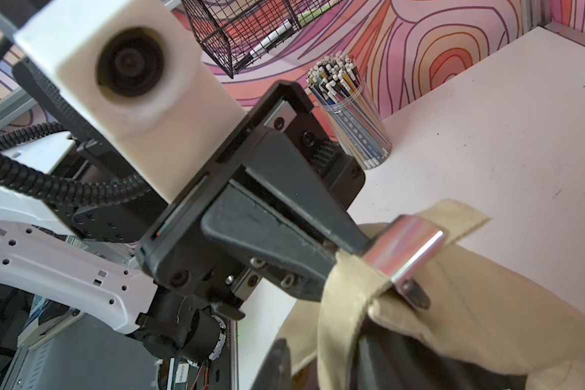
**How far is the fingertip position from the silver metal buckle seen at column 409, row 250?**
Around 1.4 inches

